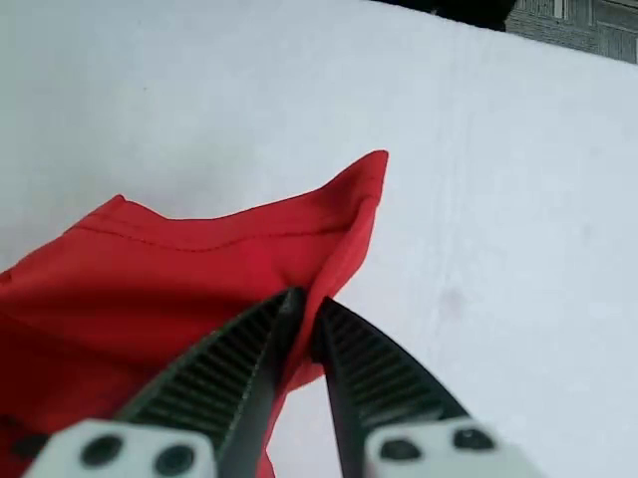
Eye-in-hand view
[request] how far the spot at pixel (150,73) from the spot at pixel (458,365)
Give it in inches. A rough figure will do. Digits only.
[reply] 9
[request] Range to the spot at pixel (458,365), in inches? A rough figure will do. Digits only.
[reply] 9
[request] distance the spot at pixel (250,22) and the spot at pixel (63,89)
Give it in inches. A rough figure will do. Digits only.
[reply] 4
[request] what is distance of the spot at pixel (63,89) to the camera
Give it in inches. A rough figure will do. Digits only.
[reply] 9
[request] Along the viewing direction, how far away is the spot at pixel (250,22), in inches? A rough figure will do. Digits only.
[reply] 10
